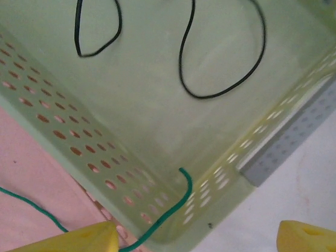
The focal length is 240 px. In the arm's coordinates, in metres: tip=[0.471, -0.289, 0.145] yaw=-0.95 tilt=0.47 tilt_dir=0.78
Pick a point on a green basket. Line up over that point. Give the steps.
Green basket: pixel (181, 108)
Going straight down, the gripper lands at: (203, 210)
Offset right in the image ≈ -0.021 m
Offset up in the image ≈ 0.068 m
Image right, in the arm's axes = (cos(yaw), sin(yaw)) = (cos(-0.95), sin(-0.95)) = (0.582, -0.813)
Image up, in the arm's axes = (-sin(yaw), cos(yaw)) = (0.813, 0.582)
Move = offset right * image right + offset up * image up = -0.021 * (0.582, -0.813) + 0.068 * (0.813, 0.582) = (0.043, 0.057) m
Goal = tip + move = (0.471, -0.289) + (0.043, 0.057) = (0.514, -0.232) m
Length of the move = sqrt(0.043^2 + 0.057^2) = 0.071 m
Already lined up (within 0.02 m)? 0.071 >= 0.02, so no
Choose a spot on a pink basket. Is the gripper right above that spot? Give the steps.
Pink basket: pixel (30, 163)
Going straight down, the gripper lands at: (203, 210)
Offset right in the image ≈ -0.163 m
Offset up in the image ≈ 0.022 m
Image right, in the arm's axes = (cos(yaw), sin(yaw)) = (cos(-0.95), sin(-0.95)) = (0.582, -0.813)
Image up, in the arm's axes = (-sin(yaw), cos(yaw)) = (0.813, 0.582)
Move = offset right * image right + offset up * image up = -0.163 * (0.582, -0.813) + 0.022 * (0.813, 0.582) = (-0.077, 0.145) m
Goal = tip + move = (0.471, -0.289) + (-0.077, 0.145) = (0.394, -0.144) m
Length of the move = sqrt((-0.077)^2 + 0.145^2) = 0.164 m
Lined up (within 0.02 m)? 0.164 >= 0.02, so no
